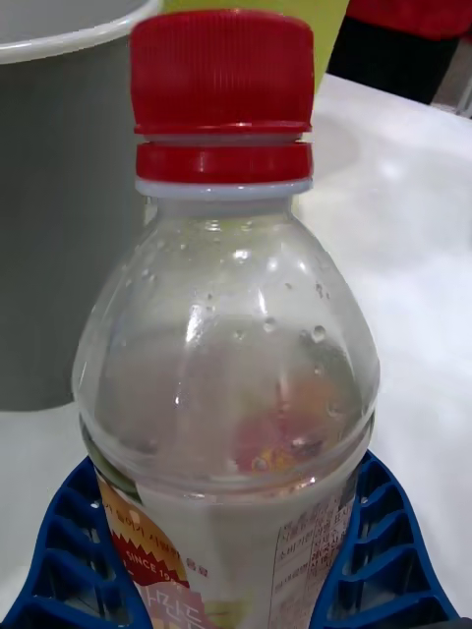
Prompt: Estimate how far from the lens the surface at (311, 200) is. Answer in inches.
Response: 18.8

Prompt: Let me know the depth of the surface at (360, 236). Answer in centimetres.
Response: 44.2

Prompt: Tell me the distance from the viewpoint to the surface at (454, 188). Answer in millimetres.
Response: 530

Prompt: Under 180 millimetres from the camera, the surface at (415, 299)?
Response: no

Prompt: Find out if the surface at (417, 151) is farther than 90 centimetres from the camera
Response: no

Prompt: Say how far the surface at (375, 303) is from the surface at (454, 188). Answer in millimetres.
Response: 279

